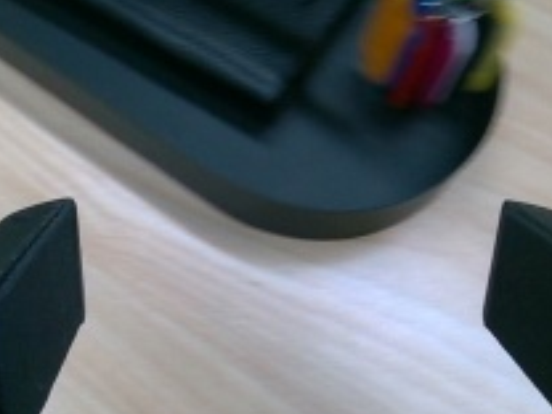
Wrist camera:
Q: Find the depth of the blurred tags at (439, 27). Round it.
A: 0.24 m from the camera.
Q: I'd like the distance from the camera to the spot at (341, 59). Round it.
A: Looks like 0.27 m.
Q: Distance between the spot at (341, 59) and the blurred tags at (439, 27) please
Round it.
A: Just about 0.05 m.
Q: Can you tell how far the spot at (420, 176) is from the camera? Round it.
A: It's 0.25 m away.
